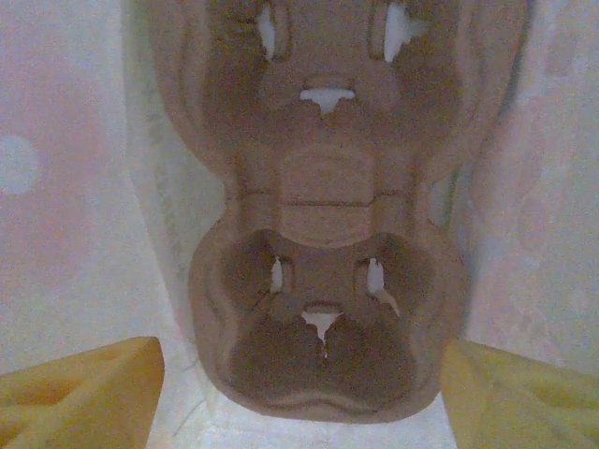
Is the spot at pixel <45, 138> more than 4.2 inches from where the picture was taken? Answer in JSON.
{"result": true}
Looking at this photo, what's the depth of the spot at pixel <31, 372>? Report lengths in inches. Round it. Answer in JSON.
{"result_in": 3}
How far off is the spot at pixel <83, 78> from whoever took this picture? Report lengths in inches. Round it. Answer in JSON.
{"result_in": 6}
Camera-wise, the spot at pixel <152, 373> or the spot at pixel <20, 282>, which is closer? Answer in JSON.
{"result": "spot at pixel <152, 373>"}
